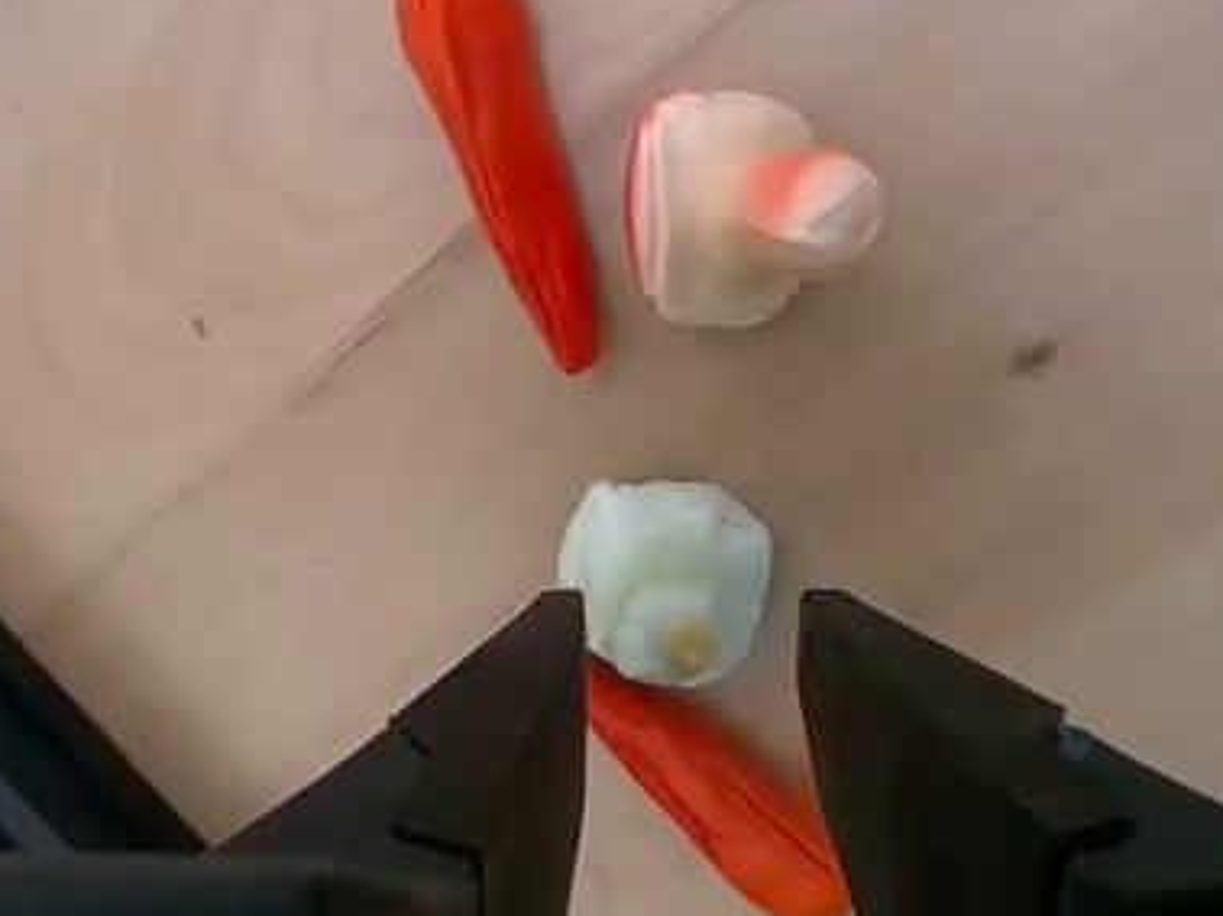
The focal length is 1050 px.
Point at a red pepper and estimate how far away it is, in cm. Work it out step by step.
Pixel: (467, 30)
Endpoints: (456, 157), (551, 116)
Span in the image = sqrt((551 - 456)^2 + (157 - 116)^2) = 103 px
Actual span ≈ 1.3 cm
Distance from the camera = focal length * actual span / span in the image = 1050 * 1.3 / 103 = 13.3 cm
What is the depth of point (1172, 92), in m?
0.124
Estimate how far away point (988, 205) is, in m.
0.130
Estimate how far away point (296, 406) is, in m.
0.150
